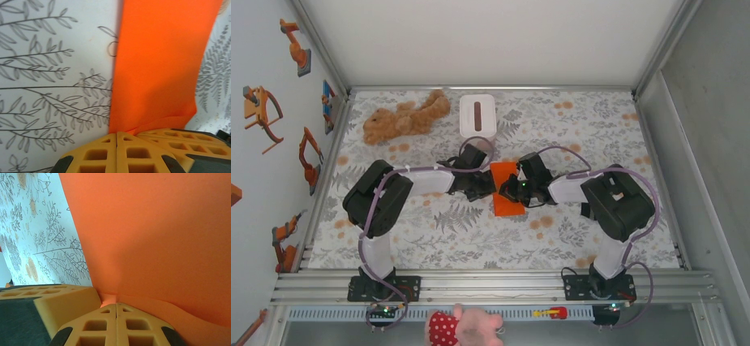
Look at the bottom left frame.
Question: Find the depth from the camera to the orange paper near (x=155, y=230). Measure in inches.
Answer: The camera is 2.4 inches from the orange paper near (x=155, y=230).

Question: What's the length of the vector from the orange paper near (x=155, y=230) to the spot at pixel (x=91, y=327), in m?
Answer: About 0.057 metres, straight-line.

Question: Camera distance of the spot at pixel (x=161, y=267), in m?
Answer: Depth: 0.062 metres.

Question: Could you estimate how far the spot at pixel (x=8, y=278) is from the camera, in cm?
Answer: That's 56.1 centimetres.

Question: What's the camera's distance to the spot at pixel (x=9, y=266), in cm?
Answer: 45.6 centimetres, roughly.

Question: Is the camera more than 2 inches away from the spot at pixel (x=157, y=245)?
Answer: Yes

